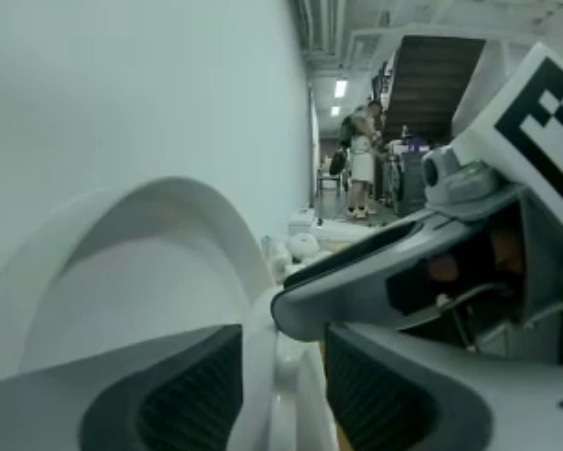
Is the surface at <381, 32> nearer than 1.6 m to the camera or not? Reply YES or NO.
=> NO.
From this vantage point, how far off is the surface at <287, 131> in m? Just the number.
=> 2.04
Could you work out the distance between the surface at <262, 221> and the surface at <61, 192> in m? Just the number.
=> 0.99
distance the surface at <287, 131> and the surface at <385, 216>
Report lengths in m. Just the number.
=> 2.12
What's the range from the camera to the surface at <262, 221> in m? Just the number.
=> 1.24
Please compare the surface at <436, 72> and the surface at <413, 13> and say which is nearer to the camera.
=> surface at <413, 13>
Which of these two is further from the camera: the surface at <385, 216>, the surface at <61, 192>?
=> surface at <385, 216>
